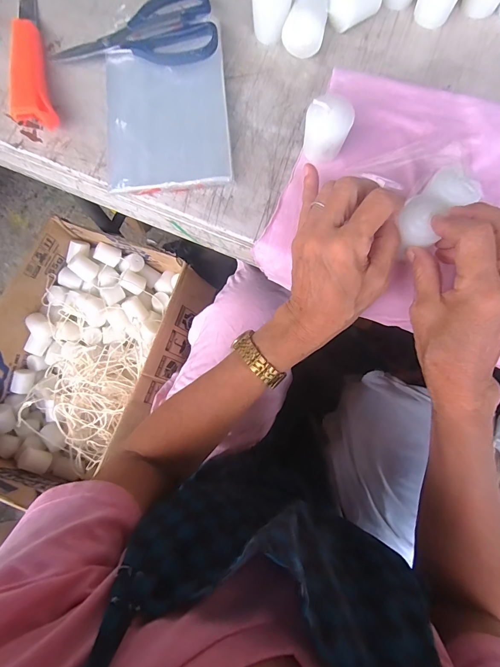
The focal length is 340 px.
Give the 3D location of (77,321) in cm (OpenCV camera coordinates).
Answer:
(-33.4, -2.3, 65.7)

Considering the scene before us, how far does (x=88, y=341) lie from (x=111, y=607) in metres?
0.58

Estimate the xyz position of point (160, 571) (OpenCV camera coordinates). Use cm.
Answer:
(-4.8, 12.7, 18.1)

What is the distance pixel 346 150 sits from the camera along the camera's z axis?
316 millimetres

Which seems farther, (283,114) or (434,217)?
(283,114)

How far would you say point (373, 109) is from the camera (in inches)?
12.65

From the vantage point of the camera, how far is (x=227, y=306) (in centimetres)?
41.0

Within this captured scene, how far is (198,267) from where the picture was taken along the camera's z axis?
1064mm

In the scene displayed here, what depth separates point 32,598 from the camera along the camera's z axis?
16.0 cm

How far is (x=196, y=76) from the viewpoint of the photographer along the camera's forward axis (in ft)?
1.08

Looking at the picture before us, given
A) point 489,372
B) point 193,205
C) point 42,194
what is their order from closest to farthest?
1. point 489,372
2. point 193,205
3. point 42,194

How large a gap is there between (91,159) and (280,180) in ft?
0.60

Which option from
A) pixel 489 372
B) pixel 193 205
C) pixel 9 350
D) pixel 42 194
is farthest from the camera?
pixel 42 194

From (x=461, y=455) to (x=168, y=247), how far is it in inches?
39.49

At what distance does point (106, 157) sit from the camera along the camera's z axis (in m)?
0.33

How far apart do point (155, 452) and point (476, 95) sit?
1.465ft

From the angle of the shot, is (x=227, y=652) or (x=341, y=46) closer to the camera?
(x=227, y=652)

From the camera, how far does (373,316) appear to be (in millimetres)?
318

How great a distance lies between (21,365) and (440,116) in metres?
0.77

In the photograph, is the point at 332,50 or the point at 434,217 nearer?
the point at 434,217

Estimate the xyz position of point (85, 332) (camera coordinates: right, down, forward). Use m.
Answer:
(-0.320, -0.002, 0.662)

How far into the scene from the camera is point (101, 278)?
2.158ft

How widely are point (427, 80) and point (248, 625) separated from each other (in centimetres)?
45.8
